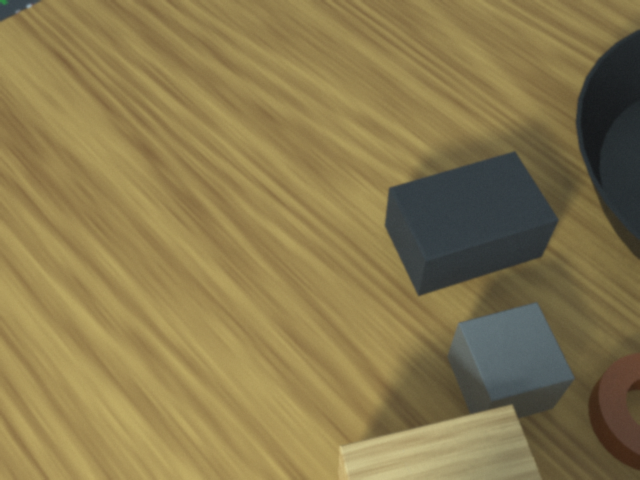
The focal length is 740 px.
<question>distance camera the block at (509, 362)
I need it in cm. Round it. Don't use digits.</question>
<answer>Thirty-seven centimetres</answer>
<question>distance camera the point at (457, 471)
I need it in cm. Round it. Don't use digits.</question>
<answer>Thirty-three centimetres</answer>
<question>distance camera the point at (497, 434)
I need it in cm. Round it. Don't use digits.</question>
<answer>Thirty-four centimetres</answer>
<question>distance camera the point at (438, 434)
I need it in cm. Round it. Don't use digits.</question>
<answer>Thirty-four centimetres</answer>
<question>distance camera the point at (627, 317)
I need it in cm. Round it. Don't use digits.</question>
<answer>Forty-four centimetres</answer>
